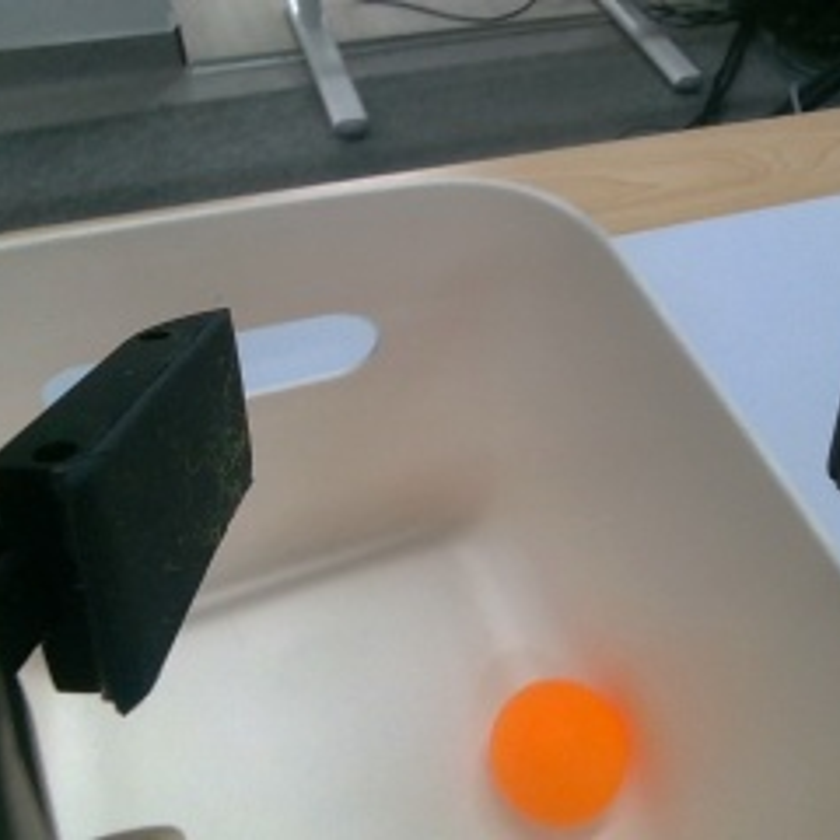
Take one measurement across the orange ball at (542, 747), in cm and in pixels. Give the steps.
Physical size ≈ 4.5 cm
Endpoints: (490, 730), (632, 778)
Size in pixels = √((632 − 490)² + (778 − 730)²) = 150 px
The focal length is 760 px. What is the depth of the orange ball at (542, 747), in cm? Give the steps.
Depth = focal length × physical size ÷ size in pixels = 760 × 4.5 ÷ 150 = 22.8 cm
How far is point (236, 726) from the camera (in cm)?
23.6
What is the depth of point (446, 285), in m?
0.200
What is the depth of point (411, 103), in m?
1.655
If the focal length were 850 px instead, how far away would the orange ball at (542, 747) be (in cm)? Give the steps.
Depth = focal length × physical size ÷ size in pixels = 850 × 4.5 ÷ 150 = 25.5 cm
